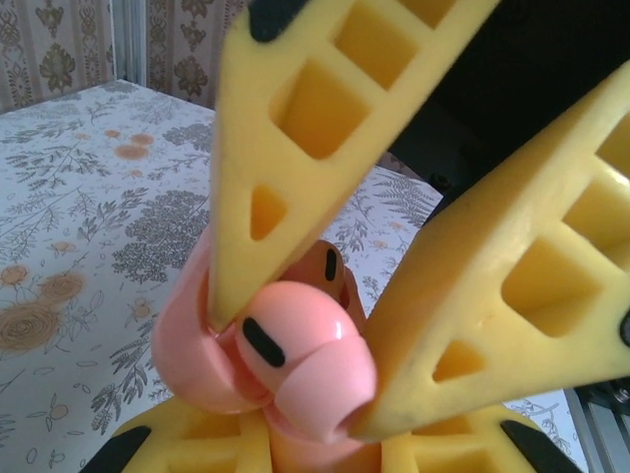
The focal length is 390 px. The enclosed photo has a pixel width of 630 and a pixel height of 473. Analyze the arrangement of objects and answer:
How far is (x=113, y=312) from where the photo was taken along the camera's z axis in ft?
1.00

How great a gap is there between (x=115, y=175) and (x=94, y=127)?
130 mm

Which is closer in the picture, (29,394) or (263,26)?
(263,26)

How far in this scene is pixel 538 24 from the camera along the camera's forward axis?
0.239 feet

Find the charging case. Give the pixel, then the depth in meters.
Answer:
[189,347], 0.051 meters

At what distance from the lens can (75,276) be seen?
12.80 inches

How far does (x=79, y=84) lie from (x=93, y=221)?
401mm

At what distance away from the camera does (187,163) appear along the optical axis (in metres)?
0.51

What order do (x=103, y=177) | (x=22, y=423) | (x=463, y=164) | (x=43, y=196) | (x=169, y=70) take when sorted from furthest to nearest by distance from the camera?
(x=169, y=70) > (x=103, y=177) > (x=43, y=196) > (x=22, y=423) > (x=463, y=164)

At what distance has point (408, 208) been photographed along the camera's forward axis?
1.840ft

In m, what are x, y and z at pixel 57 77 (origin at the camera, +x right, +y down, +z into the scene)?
(-0.402, -0.248, 0.606)

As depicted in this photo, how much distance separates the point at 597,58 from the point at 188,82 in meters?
0.77

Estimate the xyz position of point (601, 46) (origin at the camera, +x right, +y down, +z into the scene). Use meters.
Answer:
(0.052, -0.034, 0.070)

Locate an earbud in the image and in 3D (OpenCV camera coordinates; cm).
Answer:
(299, 362), at (-0.2, 1.5, 4.6)

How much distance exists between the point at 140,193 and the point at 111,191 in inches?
1.16

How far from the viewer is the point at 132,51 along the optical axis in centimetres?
70.5

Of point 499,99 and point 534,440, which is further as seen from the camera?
point 499,99

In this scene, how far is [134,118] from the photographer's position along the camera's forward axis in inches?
22.78

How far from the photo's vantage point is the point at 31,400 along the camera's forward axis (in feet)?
0.79
